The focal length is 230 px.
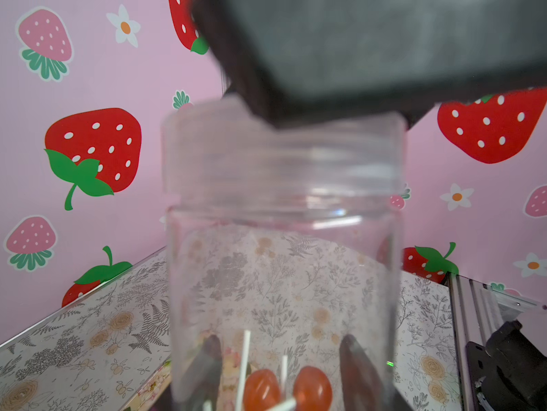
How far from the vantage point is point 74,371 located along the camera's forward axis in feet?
1.262

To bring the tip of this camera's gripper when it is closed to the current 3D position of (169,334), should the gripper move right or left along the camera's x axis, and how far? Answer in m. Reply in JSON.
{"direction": "left", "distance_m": 0.202}

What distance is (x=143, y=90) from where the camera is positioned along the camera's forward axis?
548 mm

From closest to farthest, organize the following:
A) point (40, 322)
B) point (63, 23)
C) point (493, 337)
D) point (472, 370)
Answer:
point (493, 337), point (472, 370), point (63, 23), point (40, 322)

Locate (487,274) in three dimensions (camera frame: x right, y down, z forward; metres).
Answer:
(0.524, 0.158, 0.534)

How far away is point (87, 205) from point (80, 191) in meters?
0.031

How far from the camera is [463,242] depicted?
53.5 centimetres

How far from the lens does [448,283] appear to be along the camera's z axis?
56.5 cm

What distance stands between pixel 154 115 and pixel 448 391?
788 millimetres

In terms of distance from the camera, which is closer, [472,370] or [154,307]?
[472,370]

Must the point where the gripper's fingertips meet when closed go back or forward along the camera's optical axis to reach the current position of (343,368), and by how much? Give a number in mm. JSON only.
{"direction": "back", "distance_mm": 22}

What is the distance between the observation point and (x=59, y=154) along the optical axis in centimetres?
45.2

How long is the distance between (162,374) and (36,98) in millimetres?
487

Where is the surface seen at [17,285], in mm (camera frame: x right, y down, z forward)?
(-470, 138, 438)

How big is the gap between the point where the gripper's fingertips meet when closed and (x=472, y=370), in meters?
0.477

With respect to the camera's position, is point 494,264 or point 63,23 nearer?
point 63,23

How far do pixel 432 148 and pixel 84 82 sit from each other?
2.369 feet

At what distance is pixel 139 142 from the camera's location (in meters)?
0.567

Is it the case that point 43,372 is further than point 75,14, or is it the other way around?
point 75,14

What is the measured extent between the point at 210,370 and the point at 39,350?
1.140 ft

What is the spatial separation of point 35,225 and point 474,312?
2.958 feet

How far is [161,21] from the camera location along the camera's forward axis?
1.798ft

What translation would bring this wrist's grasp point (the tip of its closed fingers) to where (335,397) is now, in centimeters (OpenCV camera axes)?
(1.8, 1.0, -1.5)

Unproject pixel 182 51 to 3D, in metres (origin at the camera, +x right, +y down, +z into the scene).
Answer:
(-0.230, -0.364, 0.603)

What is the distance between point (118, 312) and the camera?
478 millimetres

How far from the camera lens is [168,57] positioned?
0.579 metres

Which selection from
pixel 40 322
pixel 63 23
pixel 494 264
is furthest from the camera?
pixel 494 264
